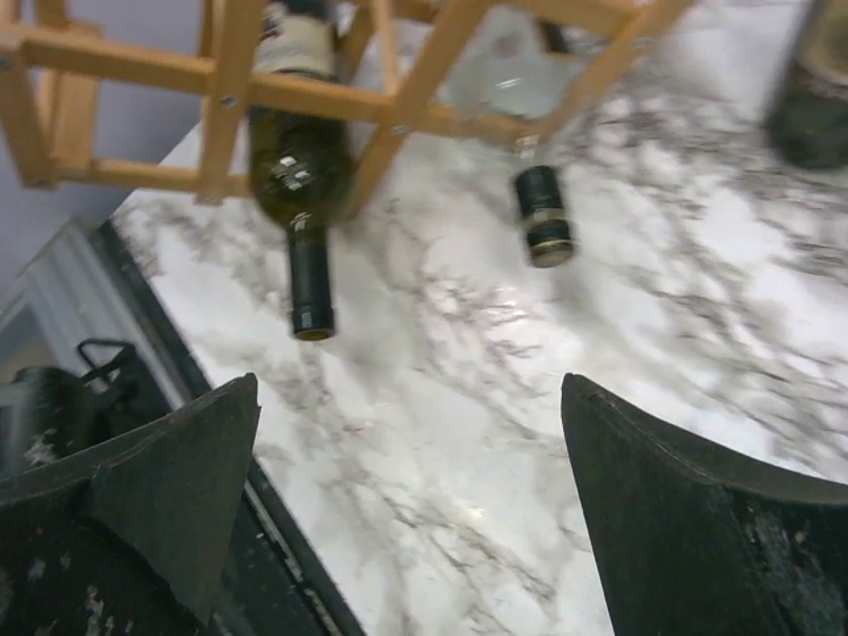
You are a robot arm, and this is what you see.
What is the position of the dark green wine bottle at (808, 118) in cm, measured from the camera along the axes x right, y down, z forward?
(21.3, -11.4, 28.7)
